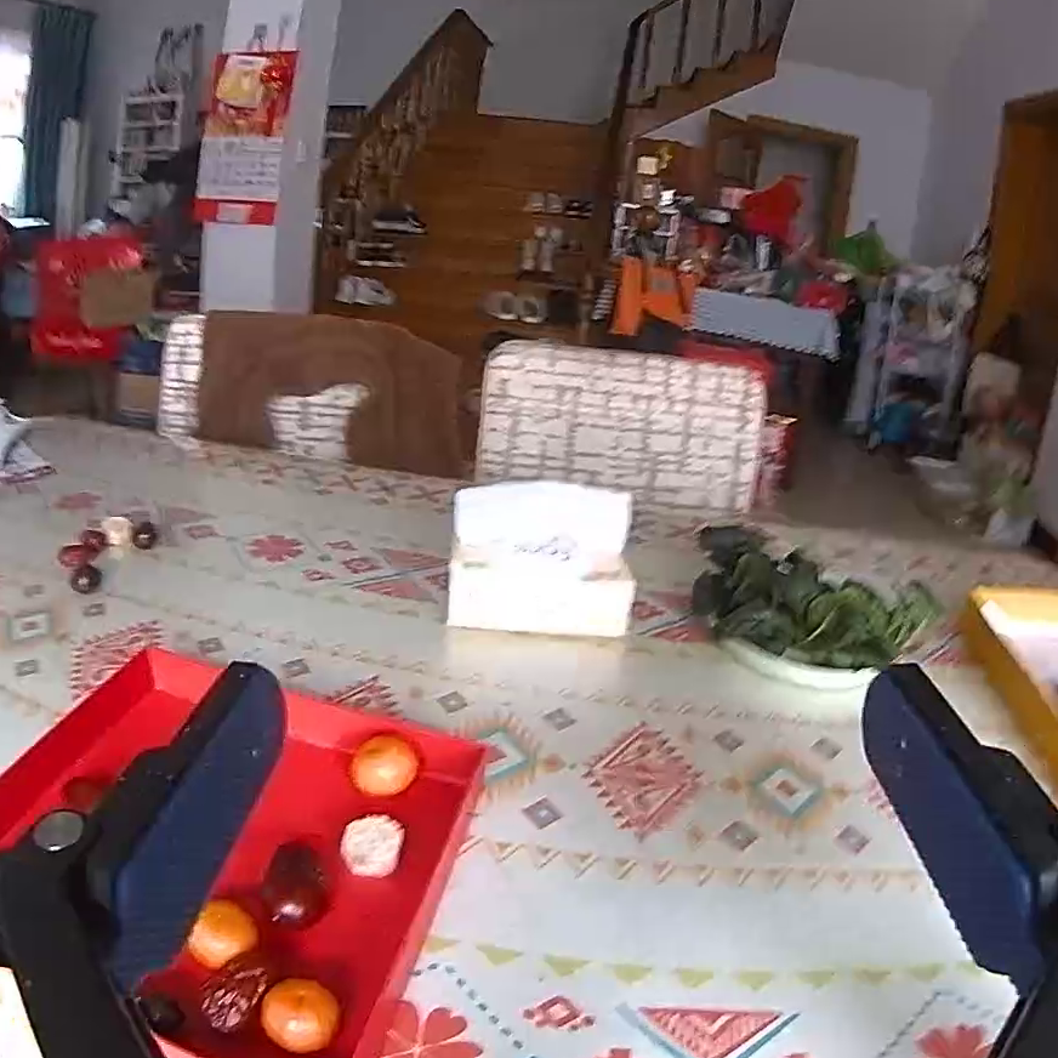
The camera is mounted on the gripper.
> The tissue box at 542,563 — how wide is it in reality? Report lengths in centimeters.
13.9 cm
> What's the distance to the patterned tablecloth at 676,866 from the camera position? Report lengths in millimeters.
360 mm
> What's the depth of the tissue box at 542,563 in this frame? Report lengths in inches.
22.2 in
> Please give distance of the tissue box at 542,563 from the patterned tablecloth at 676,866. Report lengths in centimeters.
26.0 cm
